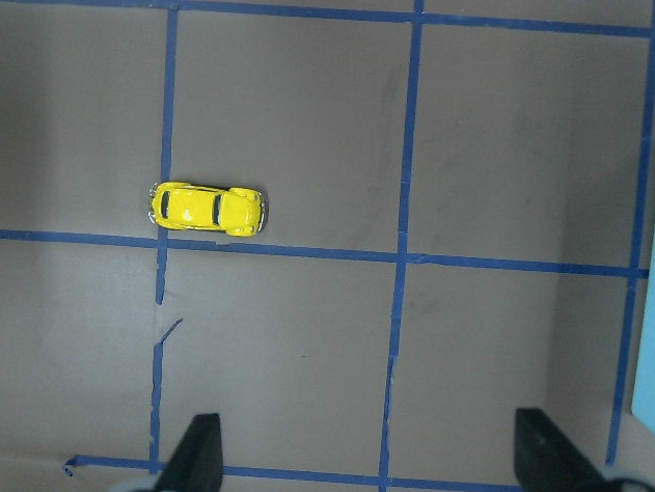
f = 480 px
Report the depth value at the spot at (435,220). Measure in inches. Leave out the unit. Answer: 19.2
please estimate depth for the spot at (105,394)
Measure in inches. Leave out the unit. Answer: 20.1
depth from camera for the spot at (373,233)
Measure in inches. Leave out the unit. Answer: 19.3
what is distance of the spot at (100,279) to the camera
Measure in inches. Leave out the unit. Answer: 19.7
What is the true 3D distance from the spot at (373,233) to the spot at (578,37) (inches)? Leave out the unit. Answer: 11.1
